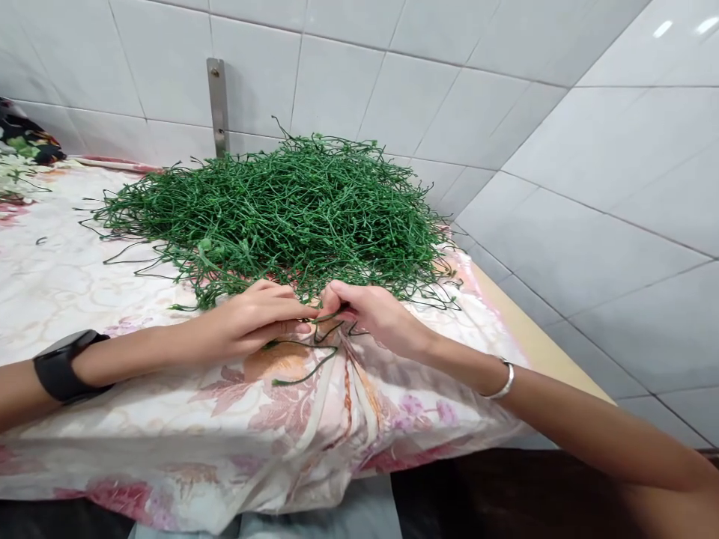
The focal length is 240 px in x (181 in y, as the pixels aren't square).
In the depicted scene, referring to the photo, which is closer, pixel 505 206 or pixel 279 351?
pixel 279 351

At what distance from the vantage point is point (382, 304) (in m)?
0.180

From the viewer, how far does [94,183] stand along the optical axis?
338 mm

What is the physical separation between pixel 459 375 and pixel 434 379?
0.045 meters

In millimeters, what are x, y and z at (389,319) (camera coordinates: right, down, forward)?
(19, 48, 180)

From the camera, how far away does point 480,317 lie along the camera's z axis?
1.106 feet

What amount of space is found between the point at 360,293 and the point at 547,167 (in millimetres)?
632

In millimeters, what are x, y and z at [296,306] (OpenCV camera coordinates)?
(-51, 39, 182)

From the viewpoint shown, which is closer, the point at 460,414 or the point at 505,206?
the point at 460,414

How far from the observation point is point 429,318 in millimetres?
308

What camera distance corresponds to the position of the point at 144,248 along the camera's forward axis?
0.855 feet

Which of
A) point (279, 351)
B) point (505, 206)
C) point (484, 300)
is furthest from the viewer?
point (505, 206)

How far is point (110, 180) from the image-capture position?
360 millimetres

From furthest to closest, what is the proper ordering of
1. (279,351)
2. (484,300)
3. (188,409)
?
(484,300) → (279,351) → (188,409)

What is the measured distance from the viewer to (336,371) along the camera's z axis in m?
0.216

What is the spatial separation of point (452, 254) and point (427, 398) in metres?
0.301

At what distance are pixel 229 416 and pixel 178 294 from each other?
0.538 feet

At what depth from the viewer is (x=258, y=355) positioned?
20.3cm

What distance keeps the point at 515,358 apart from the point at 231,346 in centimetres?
30.1

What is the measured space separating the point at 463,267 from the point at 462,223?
1.366 ft

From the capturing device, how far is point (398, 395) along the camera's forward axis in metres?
0.218

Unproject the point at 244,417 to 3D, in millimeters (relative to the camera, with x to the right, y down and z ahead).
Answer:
(-87, 148, 166)
